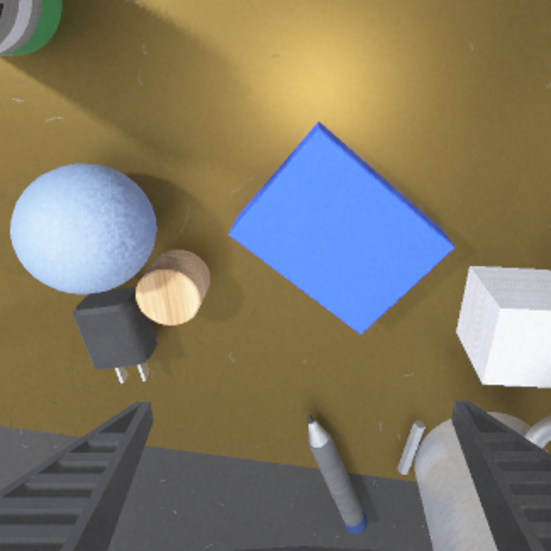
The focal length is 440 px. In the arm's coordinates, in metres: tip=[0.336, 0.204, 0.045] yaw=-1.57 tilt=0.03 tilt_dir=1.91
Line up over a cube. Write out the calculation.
Cube: at (523, 328)
Going straight down, the gripper lands at: (309, 233)
Offset right in the image ≈ 0.095 m
Offset up in the image ≈ -0.036 m
Image right, in the arm's axes = (cos(yaw), sin(yaw)) = (cos(-1.57), sin(-1.57)) = (0.001, -1.000)
Image up, in the arm's axes = (-sin(yaw), cos(yaw)) = (1.000, 0.001)
Move = offset right * image right + offset up * image up = 0.095 * (0.001, -1.000) + (-0.036) * (1.000, 0.001) = (-0.036, -0.095) m
Goal = tip + move = (0.336, 0.204) + (-0.036, -0.095) = (0.300, 0.109) m
Distance to move = sqrt((-0.036)^2 + (-0.095)^2) = 0.102 m
Lined up before moving (within 0.02 m)? 0.102 >= 0.02, so no
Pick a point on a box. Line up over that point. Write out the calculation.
Box: at (339, 231)
Going straight down, the gripper lands at: (309, 233)
Offset right in the image ≈ 0.014 m
Offset up in the image ≈ 0.001 m
Image right, in the arm's axes = (cos(yaw), sin(yaw)) = (cos(-1.57), sin(-1.57)) = (0.001, -1.000)
Image up, in the arm's axes = (-sin(yaw), cos(yaw)) = (1.000, 0.001)
Move = offset right * image right + offset up * image up = 0.014 * (0.001, -1.000) + 0.001 * (1.000, 0.001) = (0.001, -0.014) m
Goal = tip + move = (0.336, 0.204) + (0.001, -0.014) = (0.337, 0.190) m
Distance to move = sqrt(0.001^2 + (-0.014)^2) = 0.014 m
Lined up before moving (within 0.02 m)? 0.014 < 0.02, so yes
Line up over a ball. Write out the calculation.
Ball: at (83, 228)
Going straight down, the gripper lands at: (309, 233)
Offset right in the image ≈ -0.085 m
Offset up in the image ≈ 0.013 m
Image right, in the arm's axes = (cos(yaw), sin(yaw)) = (cos(-1.57), sin(-1.57)) = (0.001, -1.000)
Image up, in the arm's axes = (-sin(yaw), cos(yaw)) = (1.000, 0.001)
Move = offset right * image right + offset up * image up = -0.085 * (0.001, -1.000) + 0.013 * (1.000, 0.001) = (0.013, 0.085) m
Goal = tip + move = (0.336, 0.204) + (0.013, 0.085) = (0.349, 0.289) m
Distance to move = sqrt(0.013^2 + 0.085^2) = 0.086 m
Lined up before moving (within 0.02 m)? 0.086 >= 0.02, so no
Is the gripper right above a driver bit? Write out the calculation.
Driver bit: at (411, 446)
Going straight down, the gripper lands at: (309, 233)
Offset right in the image ≈ 0.063 m
Offset up in the image ≈ -0.145 m
Image right, in the arm's axes = (cos(yaw), sin(yaw)) = (cos(-1.57), sin(-1.57)) = (0.001, -1.000)
Image up, in the arm's axes = (-sin(yaw), cos(yaw)) = (1.000, 0.001)
Move = offset right * image right + offset up * image up = 0.063 * (0.001, -1.000) + (-0.145) * (1.000, 0.001) = (-0.145, -0.063) m
Goal = tip + move = (0.336, 0.204) + (-0.145, -0.063) = (0.191, 0.141) m
Distance to move = sqrt((-0.145)^2 + (-0.063)^2) = 0.158 m
Lined up (within 0.02 m)? 0.158 >= 0.02, so no
